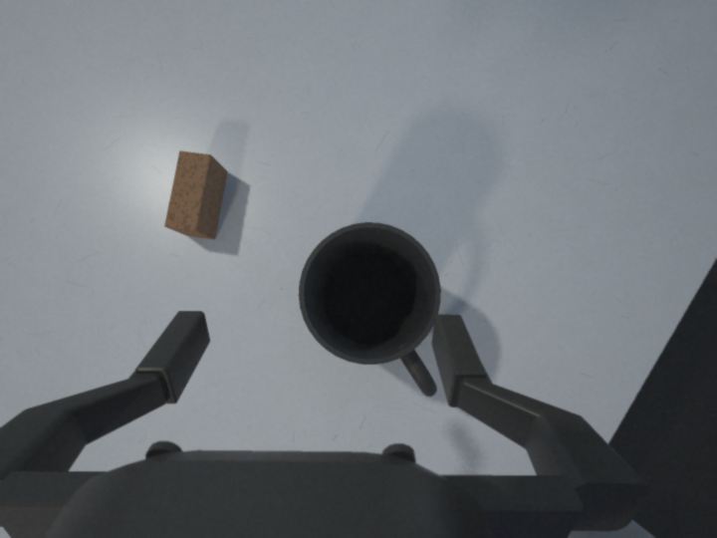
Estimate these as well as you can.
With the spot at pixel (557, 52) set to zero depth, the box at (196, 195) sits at -5 cm.
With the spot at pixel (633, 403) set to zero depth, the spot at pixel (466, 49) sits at -76 cm.
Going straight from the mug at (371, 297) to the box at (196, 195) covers 16 cm.
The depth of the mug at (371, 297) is 30 cm.
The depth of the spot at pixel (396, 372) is 30 cm.
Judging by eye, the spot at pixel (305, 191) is 32 cm from the camera.
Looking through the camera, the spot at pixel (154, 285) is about 31 cm away.
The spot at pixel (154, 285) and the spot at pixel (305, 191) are 15 cm apart.
